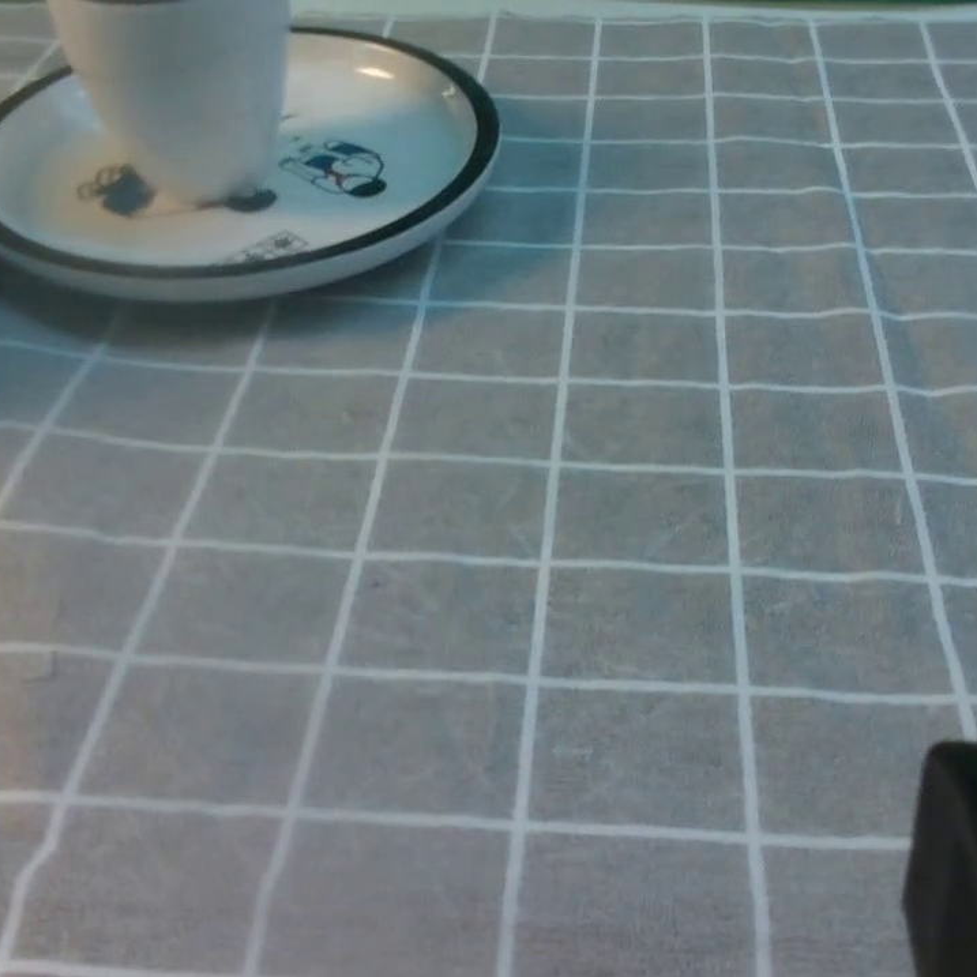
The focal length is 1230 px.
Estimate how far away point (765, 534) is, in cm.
31.6
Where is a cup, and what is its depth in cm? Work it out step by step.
Pixel: (180, 59)
Opposite edges: (90, 102), (282, 102)
Size in the image = 282 - 90 = 192 px
Actual size: about 6.2 cm
Distance = focal length * actual size / size in the image = 1230 * 6.2 / 192 = 39.7 cm
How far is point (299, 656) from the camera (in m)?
0.289
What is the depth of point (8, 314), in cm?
39.4
